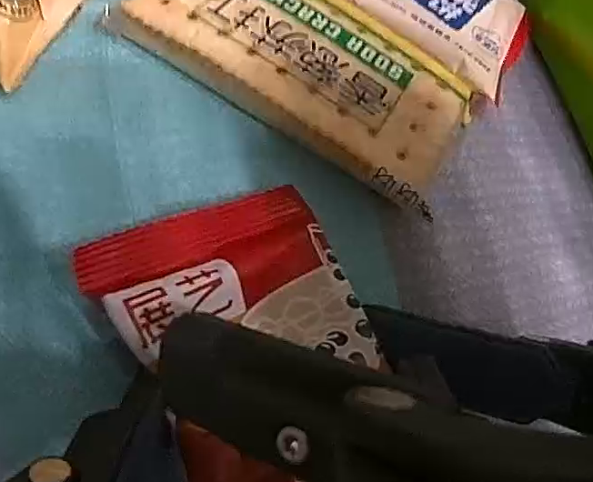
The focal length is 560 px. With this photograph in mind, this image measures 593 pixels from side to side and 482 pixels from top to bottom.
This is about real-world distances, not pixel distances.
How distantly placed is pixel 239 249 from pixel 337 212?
38mm

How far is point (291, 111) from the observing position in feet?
0.47

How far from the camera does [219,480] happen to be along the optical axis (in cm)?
9.6

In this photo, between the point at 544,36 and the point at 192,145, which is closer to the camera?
the point at 192,145

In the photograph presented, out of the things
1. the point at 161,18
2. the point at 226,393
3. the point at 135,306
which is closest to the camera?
the point at 226,393

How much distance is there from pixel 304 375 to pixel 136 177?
8.1 centimetres

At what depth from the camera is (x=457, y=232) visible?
0.16m

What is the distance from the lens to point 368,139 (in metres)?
0.14

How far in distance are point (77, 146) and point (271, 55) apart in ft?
0.19

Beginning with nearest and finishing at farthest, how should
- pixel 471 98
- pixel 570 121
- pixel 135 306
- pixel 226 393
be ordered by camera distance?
pixel 226 393 < pixel 135 306 < pixel 471 98 < pixel 570 121

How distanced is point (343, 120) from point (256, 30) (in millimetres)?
35

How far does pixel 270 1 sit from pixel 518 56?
4.14 inches

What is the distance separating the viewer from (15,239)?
0.12 meters

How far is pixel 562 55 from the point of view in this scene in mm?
201

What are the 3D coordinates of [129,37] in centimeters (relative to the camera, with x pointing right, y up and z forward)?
(-4.8, 5.8, 14.8)

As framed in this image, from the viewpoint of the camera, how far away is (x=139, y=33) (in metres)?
0.14

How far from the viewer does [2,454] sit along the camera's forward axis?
0.10 metres

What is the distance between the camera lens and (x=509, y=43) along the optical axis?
7.62 inches

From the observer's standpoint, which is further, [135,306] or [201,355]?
[135,306]

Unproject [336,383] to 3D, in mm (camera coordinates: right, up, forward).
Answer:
(5, -18, 70)

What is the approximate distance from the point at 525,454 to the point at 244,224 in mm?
86

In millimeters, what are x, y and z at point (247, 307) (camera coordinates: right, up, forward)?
(-10, -14, 117)

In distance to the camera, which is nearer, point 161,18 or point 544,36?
point 161,18
